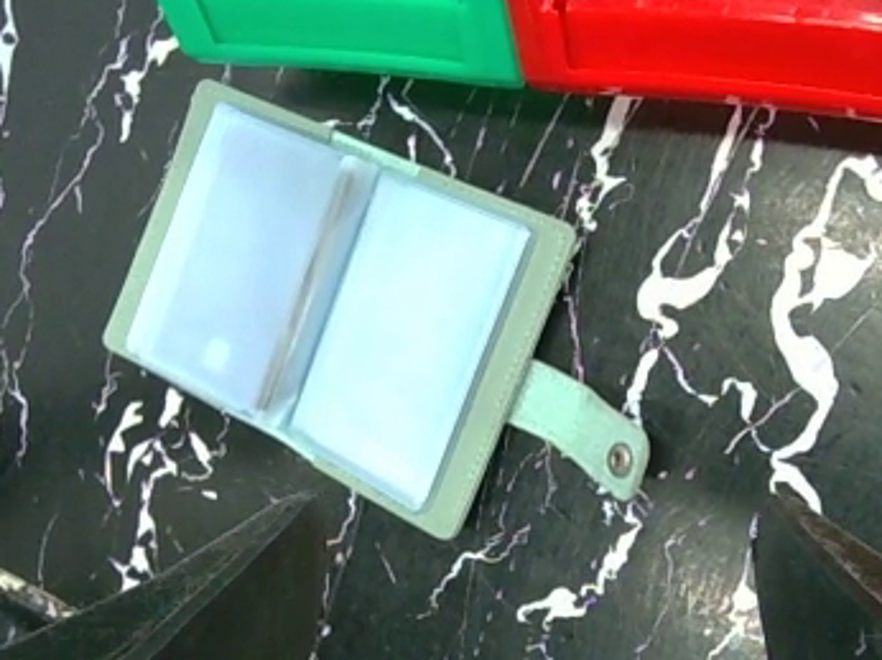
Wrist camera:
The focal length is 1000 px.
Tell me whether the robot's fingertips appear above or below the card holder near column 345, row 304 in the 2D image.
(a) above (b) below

(b)

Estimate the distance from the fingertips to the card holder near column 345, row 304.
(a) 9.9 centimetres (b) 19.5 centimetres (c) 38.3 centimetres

(b)

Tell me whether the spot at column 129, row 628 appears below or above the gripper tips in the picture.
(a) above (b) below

(b)

